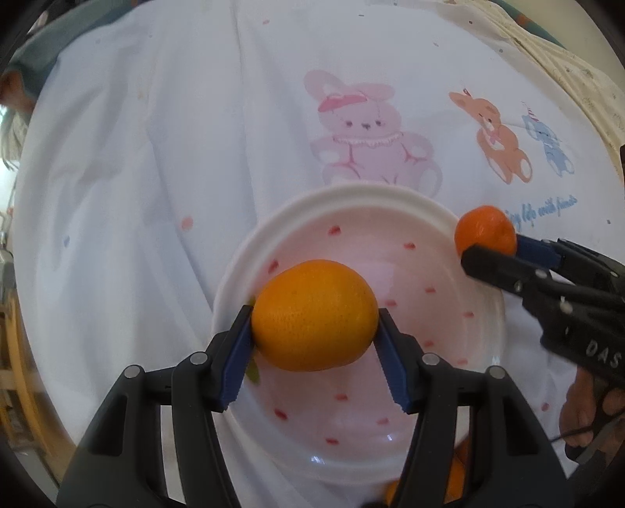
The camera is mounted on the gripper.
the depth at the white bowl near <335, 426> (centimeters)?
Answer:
Roughly 12.3 centimeters
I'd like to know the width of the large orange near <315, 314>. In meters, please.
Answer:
Roughly 0.055 meters
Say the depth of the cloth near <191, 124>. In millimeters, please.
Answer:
Roughly 167 millimeters
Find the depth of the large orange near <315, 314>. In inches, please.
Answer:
Roughly 3.5 inches
